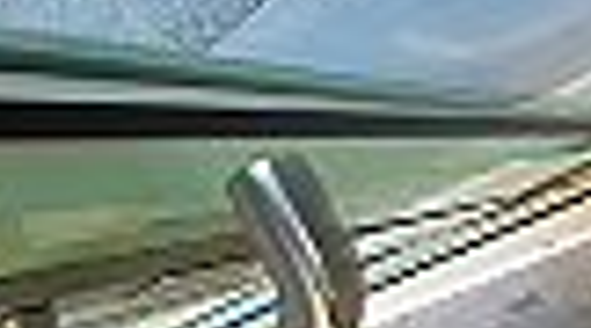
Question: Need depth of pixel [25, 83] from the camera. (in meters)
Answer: 0.179 m

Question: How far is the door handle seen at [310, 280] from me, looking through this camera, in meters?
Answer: 0.136 m

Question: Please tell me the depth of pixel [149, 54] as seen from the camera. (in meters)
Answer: 0.244 m

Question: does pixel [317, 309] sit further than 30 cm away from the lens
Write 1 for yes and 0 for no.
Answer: 0

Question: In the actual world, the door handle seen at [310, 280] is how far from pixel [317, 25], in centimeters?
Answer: 104.5 cm

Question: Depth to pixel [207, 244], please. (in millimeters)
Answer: 283 mm

